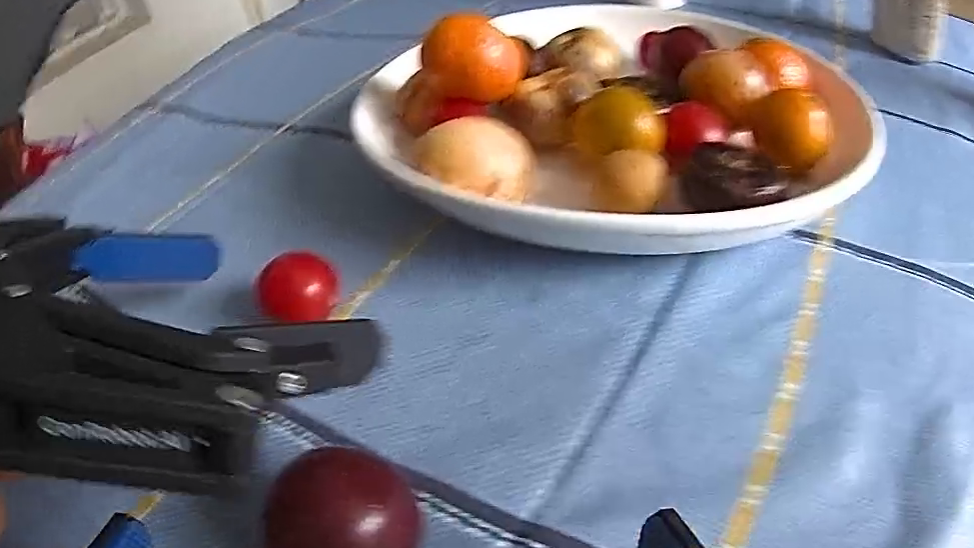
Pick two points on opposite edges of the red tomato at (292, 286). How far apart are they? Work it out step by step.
True size ≈ 3.0 cm
Edges: (255, 286), (338, 286)
Size in pixels = 338 - 255 = 83 px
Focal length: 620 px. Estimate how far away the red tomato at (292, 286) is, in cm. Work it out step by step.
Depth = focal length · true size / size in pixels = 620 · 3.0 / 83 = 22.4 cm
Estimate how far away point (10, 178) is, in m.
0.629
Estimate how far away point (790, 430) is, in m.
0.156
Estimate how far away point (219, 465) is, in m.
0.113
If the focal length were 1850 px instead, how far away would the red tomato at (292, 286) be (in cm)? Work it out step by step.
Depth = focal length · true size / size in pixels = 1850 · 3.0 / 83 = 66.9 cm
